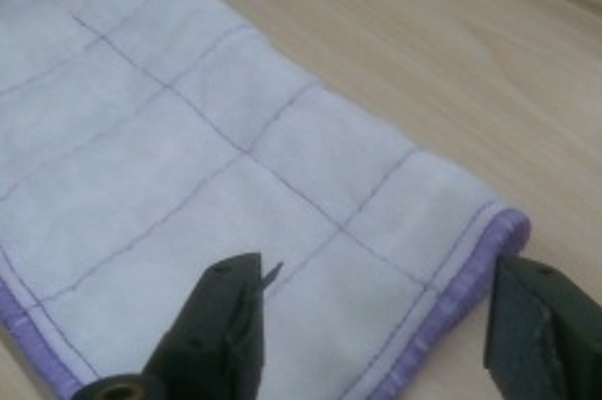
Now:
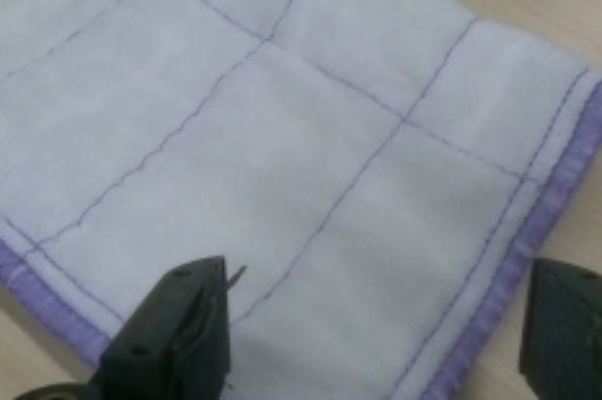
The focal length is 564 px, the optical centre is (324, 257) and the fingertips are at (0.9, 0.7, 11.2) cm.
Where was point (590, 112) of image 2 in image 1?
[487, 237]
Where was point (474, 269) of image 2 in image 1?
[376, 357]
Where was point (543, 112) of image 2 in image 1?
[452, 233]
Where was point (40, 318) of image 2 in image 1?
[30, 360]
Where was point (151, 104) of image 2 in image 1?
[146, 198]
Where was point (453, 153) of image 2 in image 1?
[375, 260]
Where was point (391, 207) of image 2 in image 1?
[316, 300]
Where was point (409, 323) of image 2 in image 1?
[314, 396]
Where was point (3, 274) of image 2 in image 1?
[9, 323]
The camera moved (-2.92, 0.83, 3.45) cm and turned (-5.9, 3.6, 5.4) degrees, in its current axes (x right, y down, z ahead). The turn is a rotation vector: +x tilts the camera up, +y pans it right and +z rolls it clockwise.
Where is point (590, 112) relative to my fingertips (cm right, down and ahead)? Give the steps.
Same point in image 1: (487, 237)
Lens distortion: small
Corrected for the turn = (487, 237) rotated by (5.9, -3.6, -5.4) degrees = (445, 166)
Shift in x = 445 - 590 = -145 px
Pixels from centre = 445 - 324 = 121 px
Depth = (focal length * move right - pixels from centre * move ahead) / shift = (564 * (-2.92) - 121 * 3.45) / (-145) = (-1646.88 - 417.45) / (-145) = -2064.33 / (-145) = 14.2 cm
Right of the camera = (x - centre x) * depth / focal length = (590 - 324) * 14.2 / 564 = 6.7 cm
Down from the camera = (y - centre y) * depth / focal length = (112 - 257) * 14.2 / 564 = -3.7 cm
Offset = (right, down, depth) - fingertips = (6.7, -3.7, 14.2) - (0.9, 0.7, 11.2) = (5.8, -4.4, 3.0) cm
Is that point where the fingertips would close? no
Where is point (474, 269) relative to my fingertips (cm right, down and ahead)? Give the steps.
Same point in image 1: (376, 357)
Lens distortion: small
Corrected for the turn = (376, 357) rotated by (5.9, -3.6, -5.4) degrees = (346, 294)
Shift in x = 346 - 474 = -128 px
Pixels from centre = 346 - 324 = 22 px
Depth = (focal length * move right - pixels from centre * move ahead) / shift = (564 * (-2.92) - 22 * 3.45) / (-128) = (-1646.88 - 75.9) / (-128) = -1722.78 / (-128) = 13.5 cm
Right of the camera = (x - centre x) * depth / focal length = (474 - 324) * 13.5 / 564 = 3.6 cm
Down from the camera = (y - centre y) * depth / focal length = (269 - 257) * 13.5 / 564 = 0.3 cm
Offset = (right, down, depth) - fingertips = (3.6, 0.3, 13.5) - (0.9, 0.7, 11.2) = (2.7, -0.4, 2.3) cm
Is that point where the fingertips would close? no
